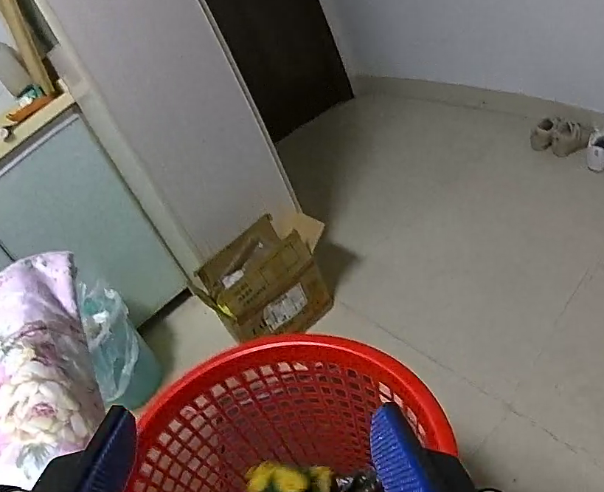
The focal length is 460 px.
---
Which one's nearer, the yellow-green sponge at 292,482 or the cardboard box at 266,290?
the yellow-green sponge
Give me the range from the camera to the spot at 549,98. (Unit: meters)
about 1.555 metres
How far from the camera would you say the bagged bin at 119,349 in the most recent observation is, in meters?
about 1.062 metres
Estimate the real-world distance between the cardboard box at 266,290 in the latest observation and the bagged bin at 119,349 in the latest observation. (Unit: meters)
about 0.407 metres
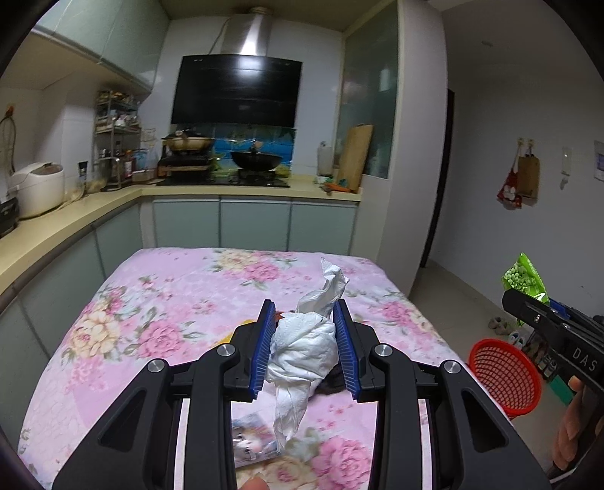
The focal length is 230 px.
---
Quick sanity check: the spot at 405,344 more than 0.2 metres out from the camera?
yes
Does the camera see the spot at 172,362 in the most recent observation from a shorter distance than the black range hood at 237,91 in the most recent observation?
yes
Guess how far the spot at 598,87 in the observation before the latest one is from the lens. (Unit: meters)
about 1.341 metres
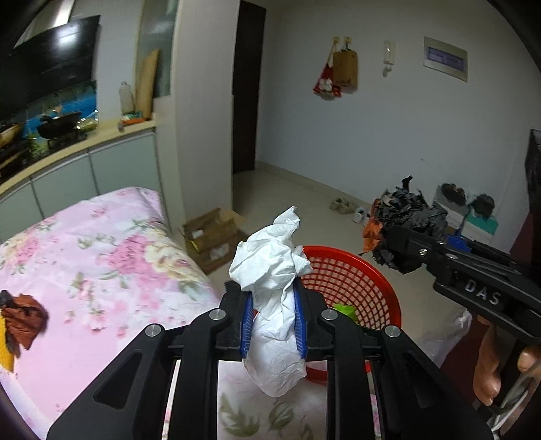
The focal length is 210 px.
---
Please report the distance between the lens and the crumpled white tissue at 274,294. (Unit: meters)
about 0.094 metres
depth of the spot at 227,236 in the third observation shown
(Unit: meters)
about 1.081 metres
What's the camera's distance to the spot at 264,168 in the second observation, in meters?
about 1.310 metres
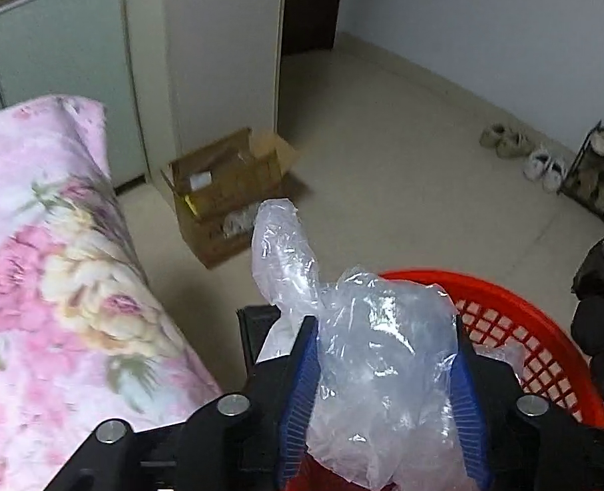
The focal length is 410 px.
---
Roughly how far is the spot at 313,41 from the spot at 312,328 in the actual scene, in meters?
about 2.330 metres
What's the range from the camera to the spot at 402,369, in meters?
about 0.103 metres
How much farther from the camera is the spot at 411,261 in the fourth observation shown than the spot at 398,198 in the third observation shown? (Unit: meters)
0.991 metres
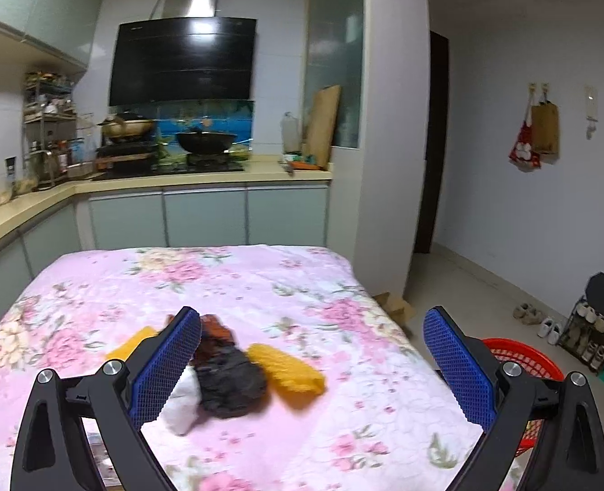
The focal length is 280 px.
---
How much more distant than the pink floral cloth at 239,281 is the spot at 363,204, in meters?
about 0.579 metres
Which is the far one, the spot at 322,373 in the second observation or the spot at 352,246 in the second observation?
the spot at 352,246 in the second observation
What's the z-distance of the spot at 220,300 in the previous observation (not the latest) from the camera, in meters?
about 1.039 metres
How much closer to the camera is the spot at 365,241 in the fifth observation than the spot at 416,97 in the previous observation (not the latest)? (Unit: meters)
0.717 metres
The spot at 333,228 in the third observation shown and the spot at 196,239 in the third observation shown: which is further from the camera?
the spot at 333,228 in the third observation shown
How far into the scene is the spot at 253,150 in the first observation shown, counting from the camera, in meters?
about 1.115 metres
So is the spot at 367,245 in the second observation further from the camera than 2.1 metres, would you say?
no
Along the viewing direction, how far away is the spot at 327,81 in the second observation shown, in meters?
about 1.413 metres
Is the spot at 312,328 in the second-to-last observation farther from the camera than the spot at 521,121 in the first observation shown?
no
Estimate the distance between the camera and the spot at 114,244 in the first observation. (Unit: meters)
about 1.235 metres
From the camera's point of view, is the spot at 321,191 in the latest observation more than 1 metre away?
yes
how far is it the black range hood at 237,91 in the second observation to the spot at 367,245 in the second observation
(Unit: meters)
about 1.270 metres
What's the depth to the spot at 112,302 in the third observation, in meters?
about 0.175 metres
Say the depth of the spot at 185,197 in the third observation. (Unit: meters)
about 0.966 metres
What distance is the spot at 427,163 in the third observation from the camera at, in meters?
about 1.241 metres
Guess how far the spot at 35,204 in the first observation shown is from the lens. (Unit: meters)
about 1.050 metres
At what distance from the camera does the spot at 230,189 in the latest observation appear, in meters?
about 1.126 metres
